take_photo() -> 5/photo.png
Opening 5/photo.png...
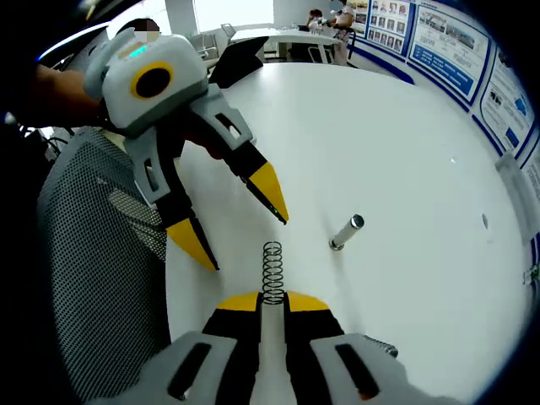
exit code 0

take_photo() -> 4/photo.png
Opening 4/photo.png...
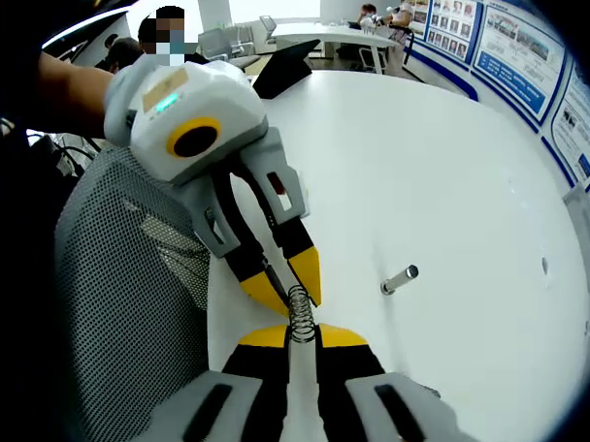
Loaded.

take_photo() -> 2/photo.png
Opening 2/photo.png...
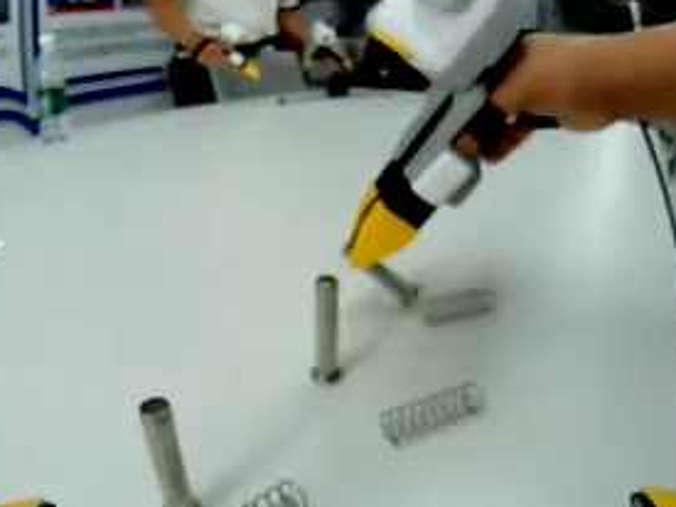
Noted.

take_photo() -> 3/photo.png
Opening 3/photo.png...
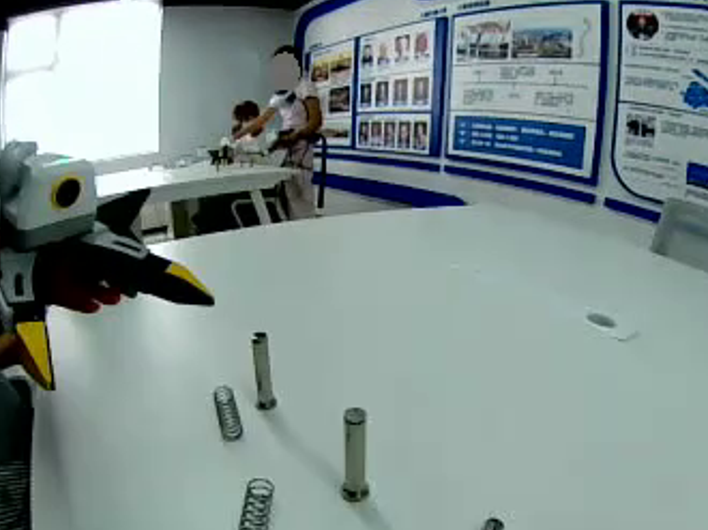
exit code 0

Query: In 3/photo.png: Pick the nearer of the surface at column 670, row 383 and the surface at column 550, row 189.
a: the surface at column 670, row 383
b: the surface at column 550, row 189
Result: a: the surface at column 670, row 383
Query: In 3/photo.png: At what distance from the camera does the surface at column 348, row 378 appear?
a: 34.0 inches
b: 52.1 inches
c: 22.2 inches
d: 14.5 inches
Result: d: 14.5 inches
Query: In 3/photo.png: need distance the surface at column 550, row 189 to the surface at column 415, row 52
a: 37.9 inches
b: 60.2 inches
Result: b: 60.2 inches
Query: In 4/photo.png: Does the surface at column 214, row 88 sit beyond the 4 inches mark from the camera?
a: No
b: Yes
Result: a: No
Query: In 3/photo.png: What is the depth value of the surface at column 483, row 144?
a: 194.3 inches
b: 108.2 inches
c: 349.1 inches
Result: b: 108.2 inches
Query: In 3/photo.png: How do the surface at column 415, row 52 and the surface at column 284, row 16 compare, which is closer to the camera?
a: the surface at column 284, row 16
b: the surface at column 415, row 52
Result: b: the surface at column 415, row 52
